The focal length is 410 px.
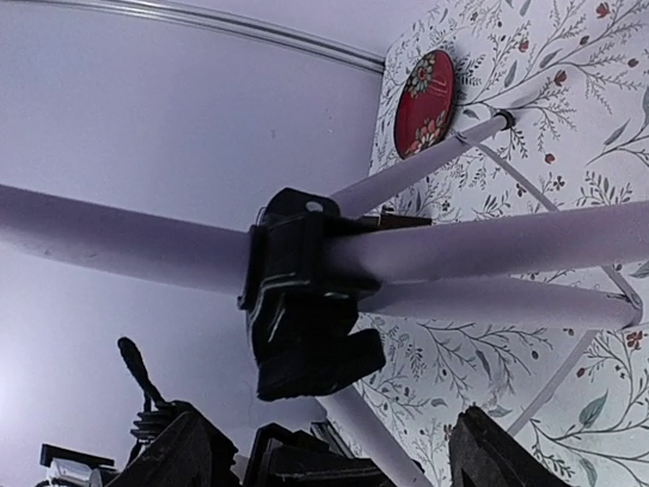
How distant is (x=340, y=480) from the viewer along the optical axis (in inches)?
7.07

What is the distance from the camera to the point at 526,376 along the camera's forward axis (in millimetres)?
292

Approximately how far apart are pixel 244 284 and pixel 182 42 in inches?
28.61

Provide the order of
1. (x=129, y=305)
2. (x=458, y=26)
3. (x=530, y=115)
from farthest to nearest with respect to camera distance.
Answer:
(x=129, y=305)
(x=458, y=26)
(x=530, y=115)

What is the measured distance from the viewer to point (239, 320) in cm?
72.0

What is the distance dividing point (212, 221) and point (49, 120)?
0.371 metres

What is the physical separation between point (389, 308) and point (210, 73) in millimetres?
703

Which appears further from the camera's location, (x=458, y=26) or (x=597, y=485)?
(x=458, y=26)

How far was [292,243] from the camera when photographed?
9.8cm

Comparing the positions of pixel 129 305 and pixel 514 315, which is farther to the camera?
pixel 129 305

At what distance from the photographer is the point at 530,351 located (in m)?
0.294

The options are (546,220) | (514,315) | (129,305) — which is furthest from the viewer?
(129,305)

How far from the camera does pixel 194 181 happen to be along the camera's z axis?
0.691 meters

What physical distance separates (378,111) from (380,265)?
75.2 centimetres

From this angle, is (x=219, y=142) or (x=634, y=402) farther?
(x=219, y=142)

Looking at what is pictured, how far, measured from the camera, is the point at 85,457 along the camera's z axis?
1.365 ft

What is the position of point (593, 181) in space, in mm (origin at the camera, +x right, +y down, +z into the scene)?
(202, -44, 257)

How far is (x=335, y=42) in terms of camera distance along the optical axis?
72.9 centimetres

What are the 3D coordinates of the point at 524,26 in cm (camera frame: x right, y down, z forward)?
(20.7, -22.1, 34.3)

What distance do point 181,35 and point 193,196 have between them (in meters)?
0.315

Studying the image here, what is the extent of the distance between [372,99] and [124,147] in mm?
487

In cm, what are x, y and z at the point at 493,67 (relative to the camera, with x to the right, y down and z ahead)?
(18.7, -19.3, 39.5)

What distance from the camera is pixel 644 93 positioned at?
0.689ft
